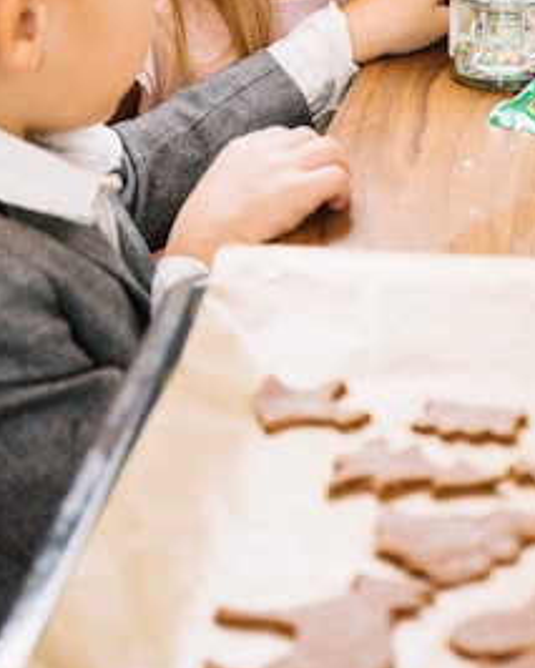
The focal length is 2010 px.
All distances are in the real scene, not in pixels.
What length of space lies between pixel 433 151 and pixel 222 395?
466mm

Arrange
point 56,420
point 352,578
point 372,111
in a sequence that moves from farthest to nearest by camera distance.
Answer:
point 372,111
point 56,420
point 352,578

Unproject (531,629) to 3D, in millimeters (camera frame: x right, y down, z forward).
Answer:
(111, 124, 844)

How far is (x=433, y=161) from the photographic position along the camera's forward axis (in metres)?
1.45

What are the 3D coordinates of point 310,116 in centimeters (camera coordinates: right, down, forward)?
(3, -18, 162)

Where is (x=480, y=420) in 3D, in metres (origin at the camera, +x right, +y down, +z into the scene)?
(0.11, 0.04, 1.03)

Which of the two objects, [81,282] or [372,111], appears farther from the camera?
[372,111]

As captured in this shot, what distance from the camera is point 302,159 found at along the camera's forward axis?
137 centimetres

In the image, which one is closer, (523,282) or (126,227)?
(523,282)

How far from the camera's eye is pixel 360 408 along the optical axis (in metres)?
1.05

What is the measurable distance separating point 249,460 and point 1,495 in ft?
0.52

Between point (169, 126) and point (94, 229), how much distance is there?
1.06 feet

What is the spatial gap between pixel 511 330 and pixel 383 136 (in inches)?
15.9

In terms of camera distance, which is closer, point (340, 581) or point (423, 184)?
point (340, 581)

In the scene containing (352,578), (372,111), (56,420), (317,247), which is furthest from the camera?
(372,111)

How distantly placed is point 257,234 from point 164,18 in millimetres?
579

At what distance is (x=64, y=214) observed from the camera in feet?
4.02

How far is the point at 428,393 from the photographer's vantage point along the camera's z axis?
107 centimetres

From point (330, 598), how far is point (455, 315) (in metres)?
0.31

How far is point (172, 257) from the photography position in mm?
1352

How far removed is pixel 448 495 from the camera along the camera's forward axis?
0.97 m

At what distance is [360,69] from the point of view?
5.48 ft

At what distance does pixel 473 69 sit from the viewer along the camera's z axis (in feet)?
5.29
